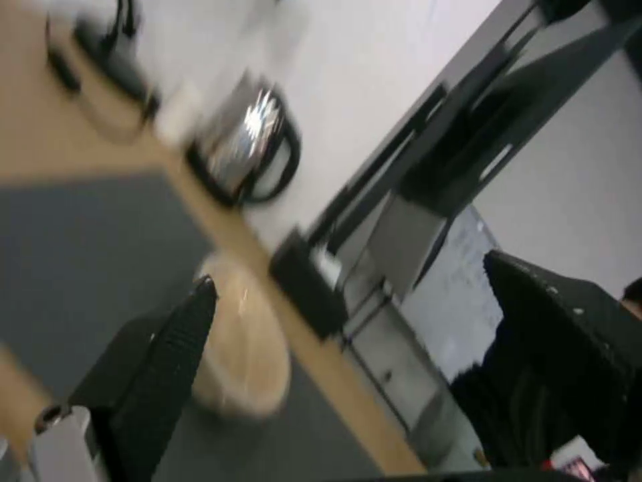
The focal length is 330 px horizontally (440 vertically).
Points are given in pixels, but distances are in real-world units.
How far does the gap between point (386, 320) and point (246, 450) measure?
2851mm

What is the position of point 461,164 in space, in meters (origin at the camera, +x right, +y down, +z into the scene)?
(0.387, -0.163, 0.884)

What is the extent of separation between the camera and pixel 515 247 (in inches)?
112.20

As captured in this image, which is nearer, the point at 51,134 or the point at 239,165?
the point at 51,134

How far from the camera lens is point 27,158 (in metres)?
0.333

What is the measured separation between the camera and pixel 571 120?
9.001ft

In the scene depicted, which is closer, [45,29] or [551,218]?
[45,29]

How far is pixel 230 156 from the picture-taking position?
70.8cm

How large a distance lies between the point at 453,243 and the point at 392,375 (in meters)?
1.120

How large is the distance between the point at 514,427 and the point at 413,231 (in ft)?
3.131

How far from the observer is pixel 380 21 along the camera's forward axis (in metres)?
0.785

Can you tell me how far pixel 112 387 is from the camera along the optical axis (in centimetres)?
7.1

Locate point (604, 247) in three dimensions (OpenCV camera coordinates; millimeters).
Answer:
(2477, 22, 2797)

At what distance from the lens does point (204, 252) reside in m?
0.559

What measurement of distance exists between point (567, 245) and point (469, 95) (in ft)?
8.480

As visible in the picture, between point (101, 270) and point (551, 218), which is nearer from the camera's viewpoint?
point (101, 270)

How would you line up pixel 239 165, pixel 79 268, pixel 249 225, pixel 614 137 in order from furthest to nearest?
pixel 614 137, pixel 249 225, pixel 239 165, pixel 79 268

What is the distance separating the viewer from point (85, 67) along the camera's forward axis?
564mm

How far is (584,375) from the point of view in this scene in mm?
76

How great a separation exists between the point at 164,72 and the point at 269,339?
65.1 centimetres

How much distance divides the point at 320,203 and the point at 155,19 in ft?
1.767

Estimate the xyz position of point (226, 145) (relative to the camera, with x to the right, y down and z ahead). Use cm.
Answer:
(-20.2, -15.9, 70.3)

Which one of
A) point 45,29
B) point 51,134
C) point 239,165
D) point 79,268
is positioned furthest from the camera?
point 239,165
